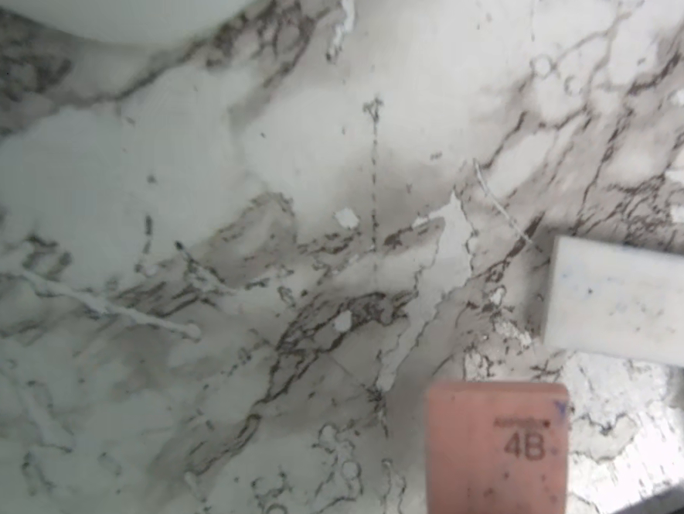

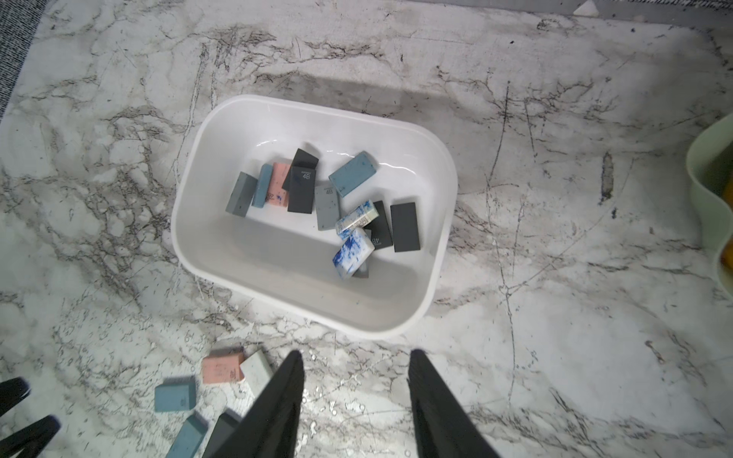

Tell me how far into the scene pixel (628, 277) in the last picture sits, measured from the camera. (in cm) 22.5 cm
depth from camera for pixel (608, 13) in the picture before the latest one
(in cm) 11.1 cm
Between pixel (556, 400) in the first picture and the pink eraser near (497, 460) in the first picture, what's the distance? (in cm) 1.3 cm
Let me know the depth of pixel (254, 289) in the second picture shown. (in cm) 22.0 cm
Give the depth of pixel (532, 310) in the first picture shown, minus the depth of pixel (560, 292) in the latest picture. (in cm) -11.6 cm
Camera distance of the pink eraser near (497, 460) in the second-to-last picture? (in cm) 7.9 cm
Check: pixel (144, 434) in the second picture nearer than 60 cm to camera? yep
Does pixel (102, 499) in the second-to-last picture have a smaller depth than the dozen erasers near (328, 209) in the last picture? yep
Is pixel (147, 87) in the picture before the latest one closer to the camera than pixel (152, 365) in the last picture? yep
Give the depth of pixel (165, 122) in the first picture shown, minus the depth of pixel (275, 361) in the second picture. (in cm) -14.1 cm
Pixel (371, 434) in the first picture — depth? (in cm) 12.7 cm
